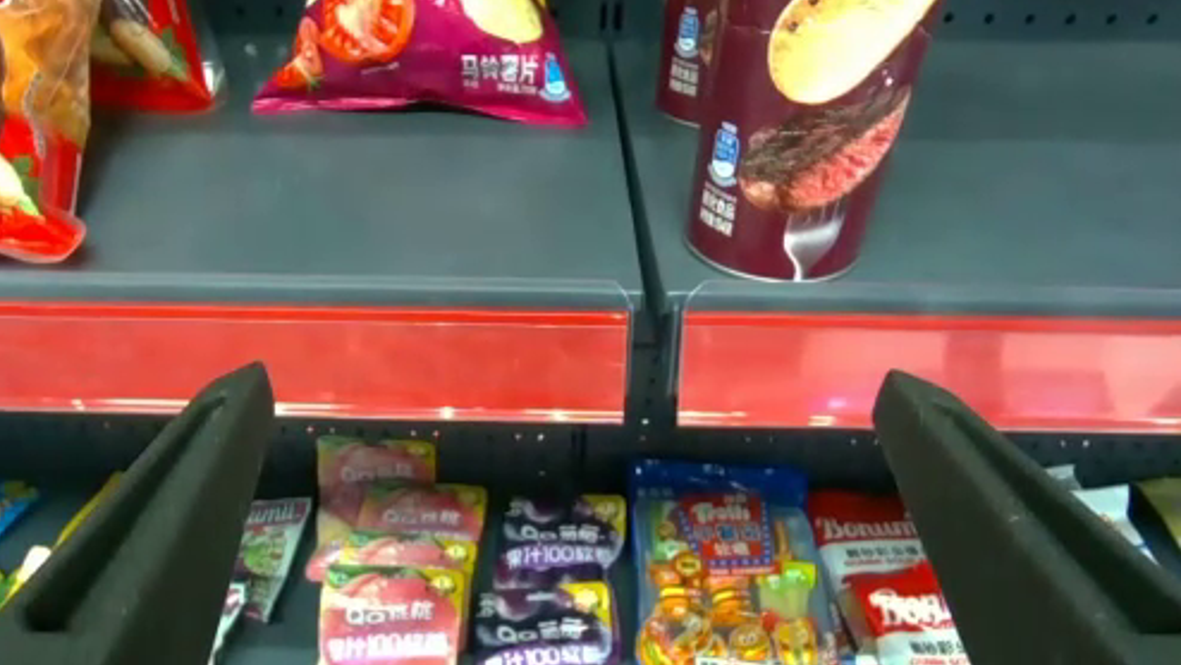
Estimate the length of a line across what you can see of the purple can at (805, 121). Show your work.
Physical size: about 6.5 cm
Edges: (701, 96), (894, 143)
Size in the image = sqrt((894 - 701)^2 + (143 - 96)^2) = 199 px
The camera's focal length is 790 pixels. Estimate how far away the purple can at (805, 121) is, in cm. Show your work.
Distance from the camera = focal length * physical size / size in the image = 790 * 6.5 / 199 = 25.8 cm
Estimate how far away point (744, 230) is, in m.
0.276
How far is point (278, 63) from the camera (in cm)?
43.8
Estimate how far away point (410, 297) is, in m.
0.272
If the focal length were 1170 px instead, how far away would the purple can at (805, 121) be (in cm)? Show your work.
Distance from the camera = focal length * physical size / size in the image = 1170 * 6.5 / 199 = 38.2 cm
